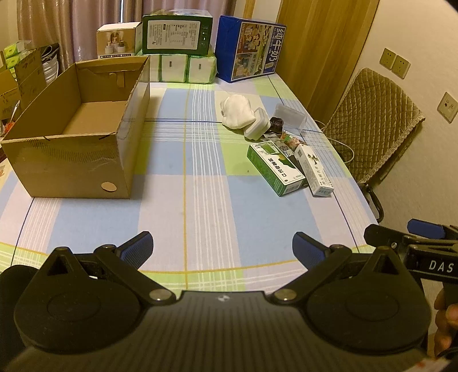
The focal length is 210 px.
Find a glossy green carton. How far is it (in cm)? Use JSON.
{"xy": [275, 167], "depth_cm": 38.4}
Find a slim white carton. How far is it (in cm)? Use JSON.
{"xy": [316, 171], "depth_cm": 39.9}
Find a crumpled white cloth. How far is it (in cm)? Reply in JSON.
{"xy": [238, 111], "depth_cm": 46.8}
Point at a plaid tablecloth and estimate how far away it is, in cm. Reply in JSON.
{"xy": [200, 206], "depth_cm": 34.1}
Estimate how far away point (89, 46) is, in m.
1.185
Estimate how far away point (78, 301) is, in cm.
4.7
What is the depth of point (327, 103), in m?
1.042
